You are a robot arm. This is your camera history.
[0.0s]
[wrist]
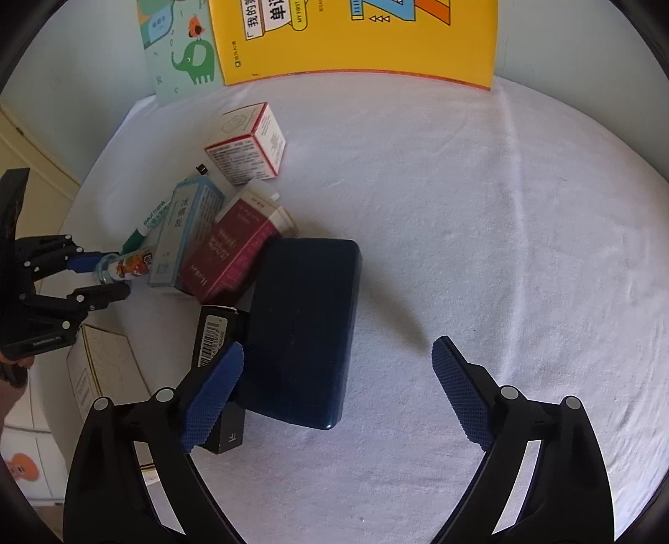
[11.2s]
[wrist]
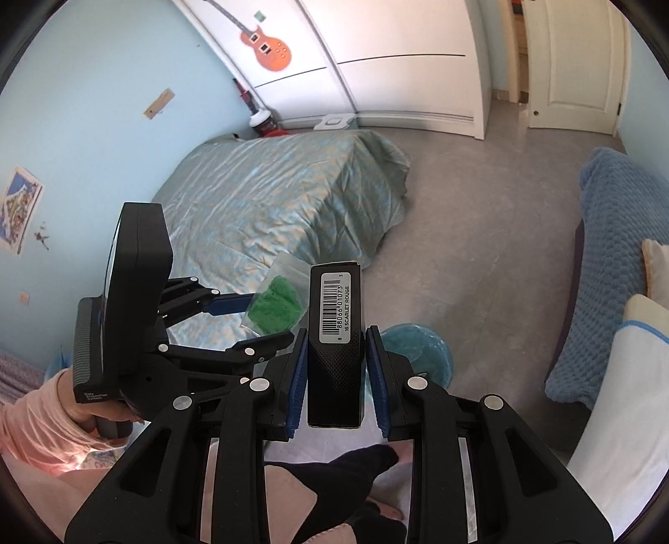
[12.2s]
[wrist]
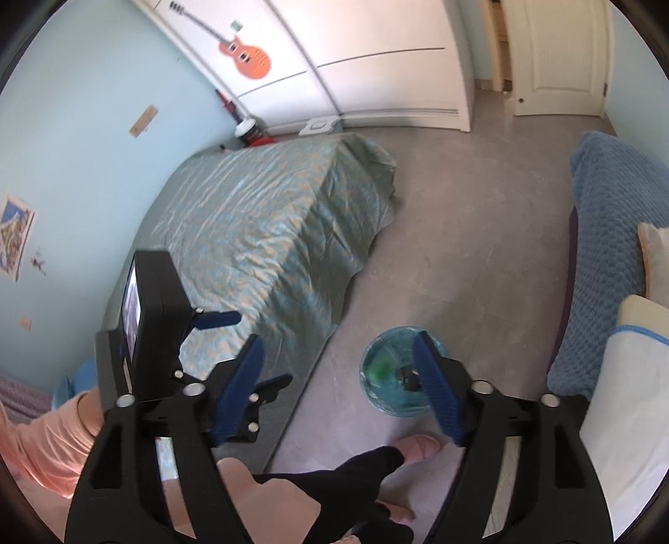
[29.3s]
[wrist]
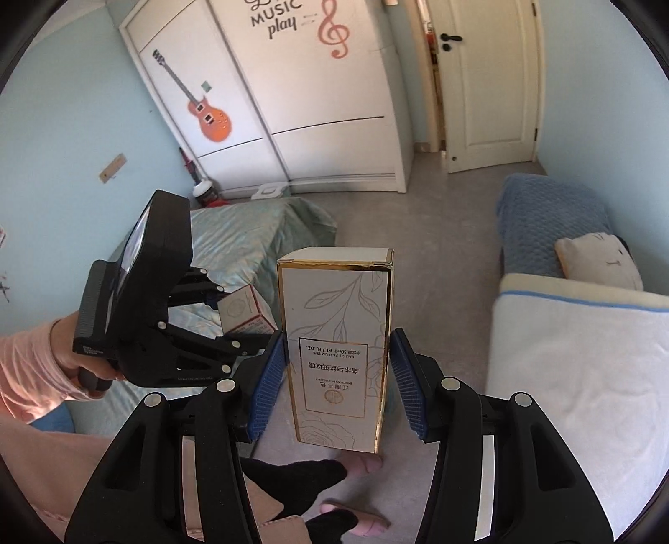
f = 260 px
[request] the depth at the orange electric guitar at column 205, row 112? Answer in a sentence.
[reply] I'd say 1.478 meters.
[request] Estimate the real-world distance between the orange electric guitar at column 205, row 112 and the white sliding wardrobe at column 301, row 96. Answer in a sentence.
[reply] It's about 0.850 meters.
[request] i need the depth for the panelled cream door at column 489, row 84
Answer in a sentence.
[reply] The camera is 1.024 meters from the panelled cream door at column 489, row 84.
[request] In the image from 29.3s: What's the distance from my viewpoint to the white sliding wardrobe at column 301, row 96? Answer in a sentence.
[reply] It's about 1.218 meters away.
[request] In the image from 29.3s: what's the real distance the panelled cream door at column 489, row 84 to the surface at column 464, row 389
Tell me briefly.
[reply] 1.688 meters
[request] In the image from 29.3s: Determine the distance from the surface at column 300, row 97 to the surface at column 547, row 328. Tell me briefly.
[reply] Estimated: 1.521 meters.
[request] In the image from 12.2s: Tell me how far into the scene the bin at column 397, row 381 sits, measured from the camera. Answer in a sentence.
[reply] I'd estimate 0.729 meters.
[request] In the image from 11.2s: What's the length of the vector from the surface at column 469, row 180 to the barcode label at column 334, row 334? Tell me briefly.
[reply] Roughly 1.165 meters in a straight line.
